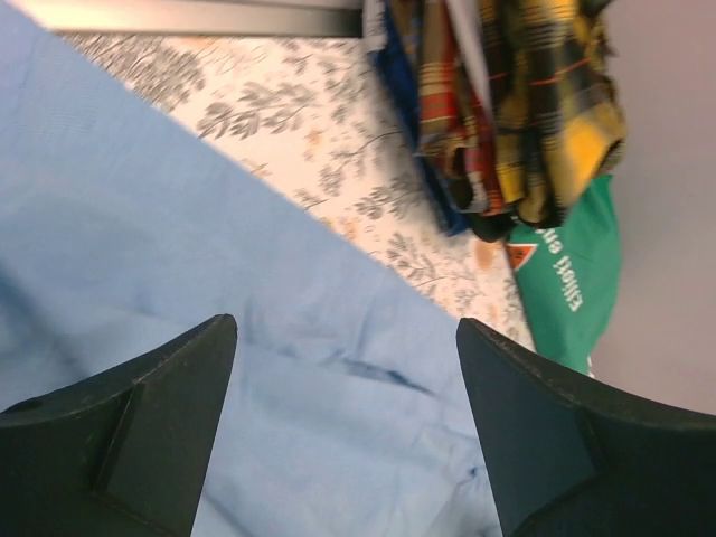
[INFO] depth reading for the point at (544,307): 0.532 m
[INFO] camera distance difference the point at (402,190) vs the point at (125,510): 0.318 m
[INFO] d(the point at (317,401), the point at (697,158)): 0.602 m
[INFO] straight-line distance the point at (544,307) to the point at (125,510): 0.531 m
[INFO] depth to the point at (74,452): 0.064 m
